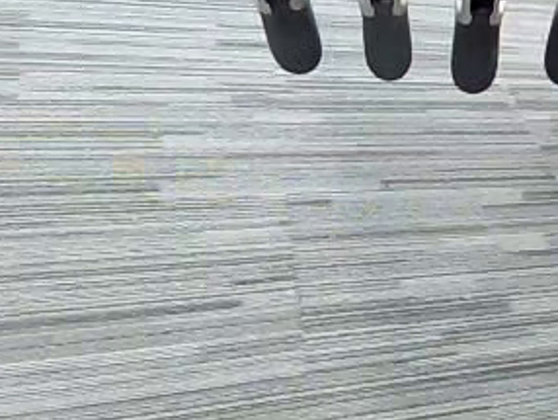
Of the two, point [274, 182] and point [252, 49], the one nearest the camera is point [274, 182].
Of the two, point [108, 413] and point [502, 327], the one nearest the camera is point [108, 413].
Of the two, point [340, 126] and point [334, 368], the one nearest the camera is point [334, 368].
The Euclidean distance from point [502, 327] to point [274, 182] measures 373 millimetres.
